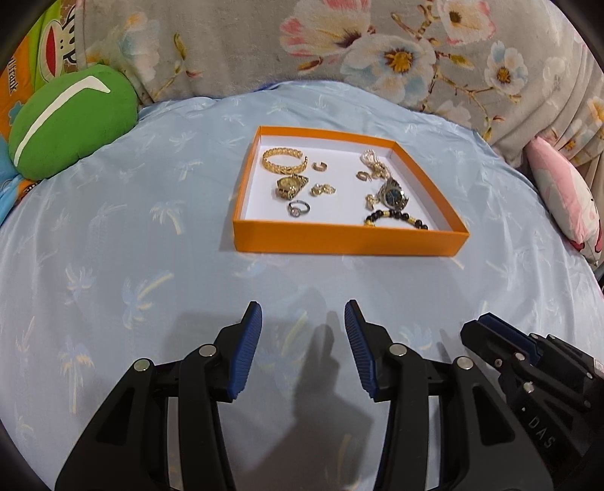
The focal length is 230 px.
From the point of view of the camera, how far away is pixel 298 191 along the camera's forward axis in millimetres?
228

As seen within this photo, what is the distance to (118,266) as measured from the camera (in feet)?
0.474

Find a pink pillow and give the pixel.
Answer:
[566,199]

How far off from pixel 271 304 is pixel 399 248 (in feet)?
0.364

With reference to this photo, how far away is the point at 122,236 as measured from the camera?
16.6cm

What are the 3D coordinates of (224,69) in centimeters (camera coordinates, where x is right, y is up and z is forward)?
(-16.7, 37.8, 37.5)

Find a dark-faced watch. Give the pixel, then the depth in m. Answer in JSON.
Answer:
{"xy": [392, 194], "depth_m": 0.229}

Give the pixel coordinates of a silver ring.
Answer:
(298, 209)

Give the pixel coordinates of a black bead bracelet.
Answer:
(397, 215)

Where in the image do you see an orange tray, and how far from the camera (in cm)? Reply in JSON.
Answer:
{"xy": [347, 238], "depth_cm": 16.7}

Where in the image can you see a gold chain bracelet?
(283, 159)

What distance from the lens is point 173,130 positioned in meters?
0.308

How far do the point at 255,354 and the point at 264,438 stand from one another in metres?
0.050

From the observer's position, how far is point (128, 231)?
0.171 meters

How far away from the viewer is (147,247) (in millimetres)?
162

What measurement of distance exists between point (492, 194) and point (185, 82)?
2.185 feet

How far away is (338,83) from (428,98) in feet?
0.768

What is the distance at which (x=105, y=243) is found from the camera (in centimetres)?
15.7

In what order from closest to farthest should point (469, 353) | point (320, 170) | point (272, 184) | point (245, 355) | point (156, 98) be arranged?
1. point (245, 355)
2. point (469, 353)
3. point (272, 184)
4. point (320, 170)
5. point (156, 98)

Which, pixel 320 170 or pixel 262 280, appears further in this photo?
pixel 320 170

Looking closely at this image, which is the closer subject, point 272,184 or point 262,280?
point 262,280

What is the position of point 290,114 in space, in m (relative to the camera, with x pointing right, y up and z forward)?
(-0.022, 0.238, 0.377)

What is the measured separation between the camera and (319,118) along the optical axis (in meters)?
0.372
